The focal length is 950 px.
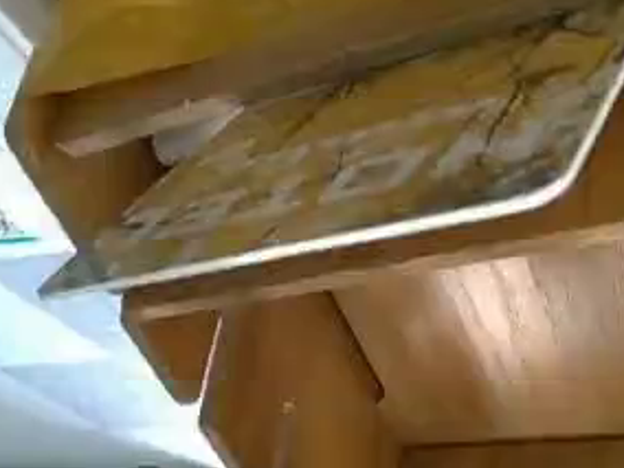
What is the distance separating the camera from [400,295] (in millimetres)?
197

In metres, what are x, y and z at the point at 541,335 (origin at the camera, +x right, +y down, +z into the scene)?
(0.046, 0.021, 0.192)

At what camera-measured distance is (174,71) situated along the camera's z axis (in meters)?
0.135

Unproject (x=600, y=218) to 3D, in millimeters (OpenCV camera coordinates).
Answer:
(34, -2, 115)

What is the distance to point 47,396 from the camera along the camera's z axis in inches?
113.80

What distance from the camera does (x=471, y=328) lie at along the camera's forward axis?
0.197 m

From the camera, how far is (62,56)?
0.476 feet

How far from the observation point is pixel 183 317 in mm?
170

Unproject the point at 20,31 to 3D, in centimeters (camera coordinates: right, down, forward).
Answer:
(-5.7, -3.9, 18.7)

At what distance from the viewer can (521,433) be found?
0.694ft

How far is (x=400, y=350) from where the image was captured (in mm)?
208

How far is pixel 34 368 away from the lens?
8.908ft
